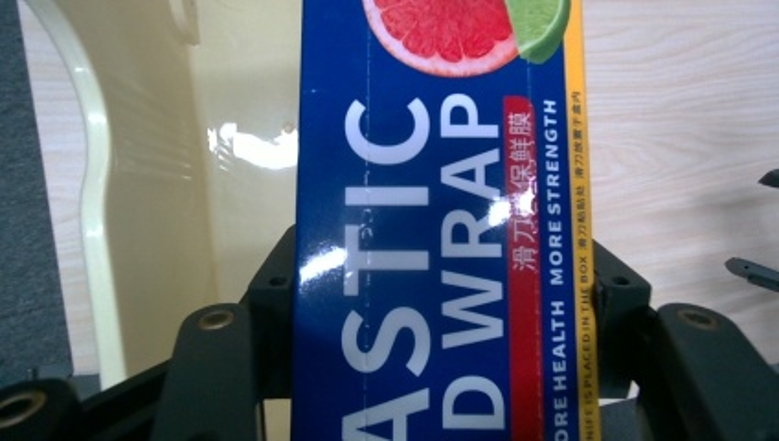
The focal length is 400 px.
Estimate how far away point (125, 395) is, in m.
0.063
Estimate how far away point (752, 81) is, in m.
0.427
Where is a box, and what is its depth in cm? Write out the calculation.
Position in the image: (445, 320)
Edges: (298, 220), (588, 220)
Size in pixels = 588 - 298 = 290 px
Real size ≈ 5.4 cm
Depth = focal length × real size / size in pixels = 400 × 5.4 / 290 = 7.4 cm
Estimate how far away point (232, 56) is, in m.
0.313
